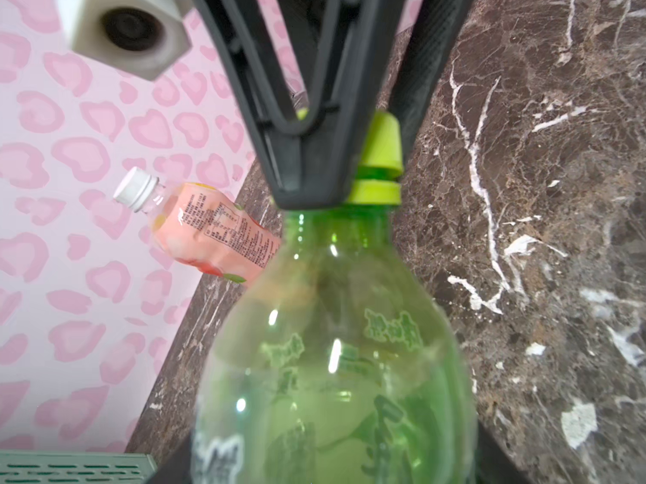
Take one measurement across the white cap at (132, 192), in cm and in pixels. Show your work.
Actual size ≈ 2.9 cm
Edge pixels: (125, 205), (145, 172)
Apparent size = √((145 - 125)² + (205 - 172)²) = 39 px
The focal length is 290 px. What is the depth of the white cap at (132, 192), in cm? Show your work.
Distance from the camera = focal length × actual size / apparent size = 290 × 2.9 / 39 = 21.6 cm
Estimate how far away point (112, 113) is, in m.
0.509
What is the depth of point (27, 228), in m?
0.417
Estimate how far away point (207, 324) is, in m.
0.457
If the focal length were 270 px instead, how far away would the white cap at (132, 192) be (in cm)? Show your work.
Distance from the camera = focal length × actual size / apparent size = 270 × 2.9 / 39 = 20.1 cm
